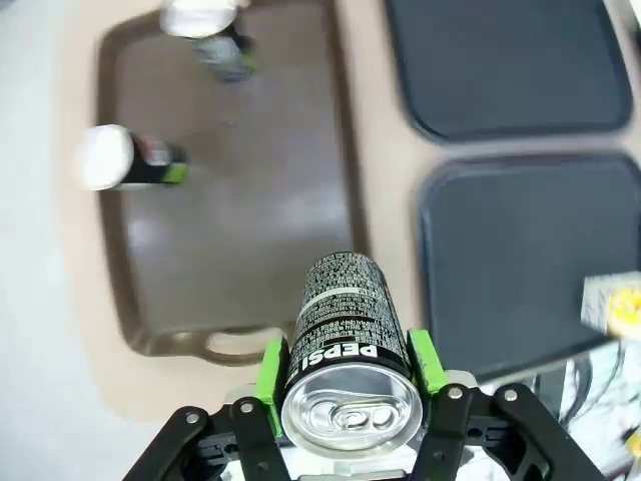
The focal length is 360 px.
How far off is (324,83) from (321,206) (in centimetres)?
12.9

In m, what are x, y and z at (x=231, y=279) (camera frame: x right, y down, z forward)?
(-0.102, 0.021, 0.376)

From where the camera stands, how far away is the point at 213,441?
0.090m

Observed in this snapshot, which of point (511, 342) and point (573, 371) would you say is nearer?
point (511, 342)

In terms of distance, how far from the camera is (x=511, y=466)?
0.086 meters

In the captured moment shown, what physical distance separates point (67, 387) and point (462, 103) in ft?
2.088

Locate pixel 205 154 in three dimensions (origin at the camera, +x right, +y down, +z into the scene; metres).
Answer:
(-0.128, -0.109, 0.353)

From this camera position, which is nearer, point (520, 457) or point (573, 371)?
point (520, 457)

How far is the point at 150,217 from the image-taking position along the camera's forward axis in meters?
0.365

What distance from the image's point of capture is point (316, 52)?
1.100 ft

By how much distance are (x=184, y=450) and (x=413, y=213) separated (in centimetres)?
32.6

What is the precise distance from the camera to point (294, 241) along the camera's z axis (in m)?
0.369

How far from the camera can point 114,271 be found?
0.357 m

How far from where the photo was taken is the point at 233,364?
1.179 feet

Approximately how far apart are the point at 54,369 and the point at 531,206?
0.669m

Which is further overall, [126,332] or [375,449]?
[126,332]

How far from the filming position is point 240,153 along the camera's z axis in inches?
13.92

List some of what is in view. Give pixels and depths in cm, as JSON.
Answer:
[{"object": "Pepsi can", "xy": [346, 321], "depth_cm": 12.6}]
